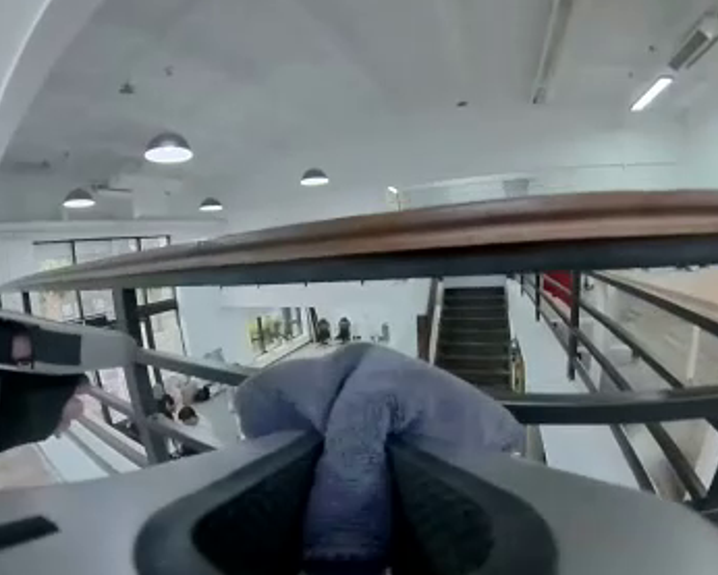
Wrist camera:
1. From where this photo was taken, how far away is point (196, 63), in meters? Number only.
3.243
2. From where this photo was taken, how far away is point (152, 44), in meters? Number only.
2.638
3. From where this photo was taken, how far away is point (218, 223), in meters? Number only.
8.485
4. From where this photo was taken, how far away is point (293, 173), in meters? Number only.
7.142
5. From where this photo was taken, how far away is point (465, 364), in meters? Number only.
4.894
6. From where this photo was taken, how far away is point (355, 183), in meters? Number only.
6.811
